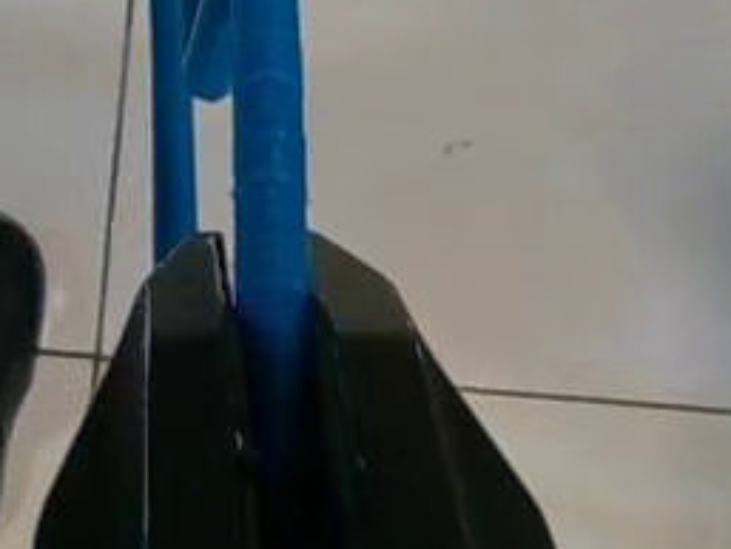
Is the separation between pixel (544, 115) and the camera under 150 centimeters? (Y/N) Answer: Y
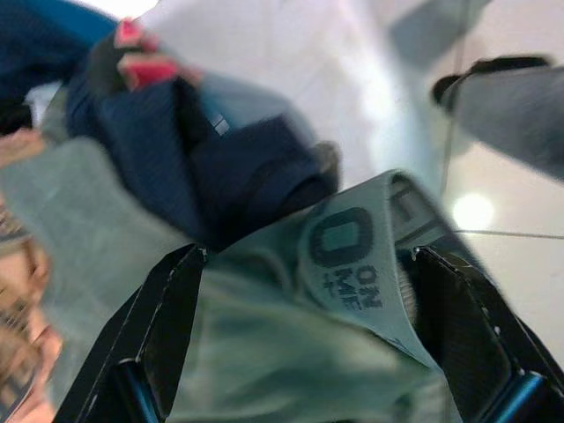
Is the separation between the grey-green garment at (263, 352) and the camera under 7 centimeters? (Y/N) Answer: N
